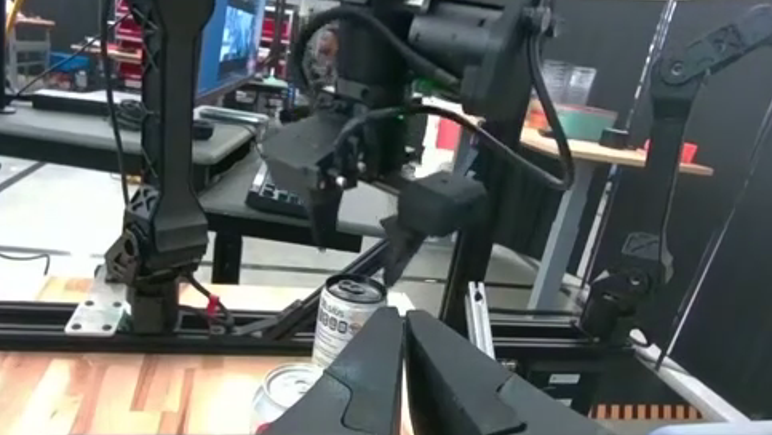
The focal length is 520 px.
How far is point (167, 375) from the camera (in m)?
0.54
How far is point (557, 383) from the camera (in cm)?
70.8
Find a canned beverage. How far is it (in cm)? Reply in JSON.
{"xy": [293, 378], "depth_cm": 36.3}
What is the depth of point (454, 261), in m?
0.62
